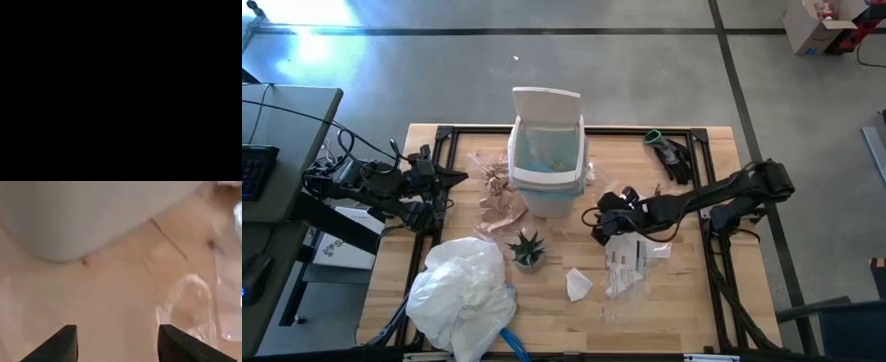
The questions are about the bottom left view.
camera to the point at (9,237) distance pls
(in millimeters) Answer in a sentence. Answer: In this image, the depth of the point at (9,237) is roughly 228 millimeters.
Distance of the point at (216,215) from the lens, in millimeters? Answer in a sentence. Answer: The point at (216,215) appears at a camera distance of 258 millimeters.
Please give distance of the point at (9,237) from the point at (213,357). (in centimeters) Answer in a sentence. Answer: Taking depth into account, the point at (9,237) and the point at (213,357) are 19.1 centimeters apart.
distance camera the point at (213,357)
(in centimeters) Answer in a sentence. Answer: Along the camera's viewing axis, the point at (213,357) is 7.9 centimeters out.
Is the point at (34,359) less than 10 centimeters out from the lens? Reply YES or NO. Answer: YES
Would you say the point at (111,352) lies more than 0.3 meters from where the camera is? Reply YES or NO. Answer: NO
